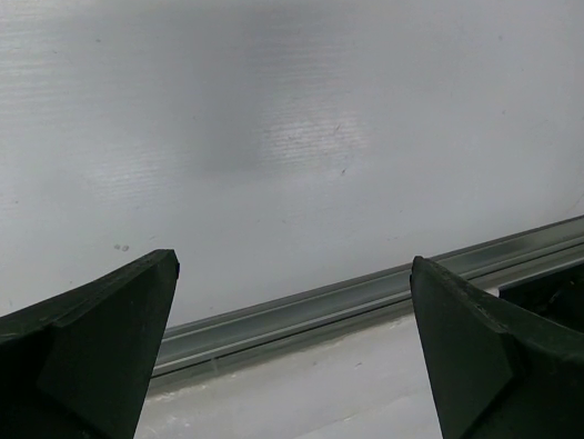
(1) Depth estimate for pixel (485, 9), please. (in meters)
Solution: 0.294 meters
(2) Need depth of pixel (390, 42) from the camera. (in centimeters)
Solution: 28.4 centimeters
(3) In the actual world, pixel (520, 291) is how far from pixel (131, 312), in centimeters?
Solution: 47.3 centimeters
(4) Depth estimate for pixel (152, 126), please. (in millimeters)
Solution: 262 millimeters
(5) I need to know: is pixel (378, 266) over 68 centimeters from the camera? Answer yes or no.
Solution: no
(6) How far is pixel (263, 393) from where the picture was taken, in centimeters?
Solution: 42.1 centimeters
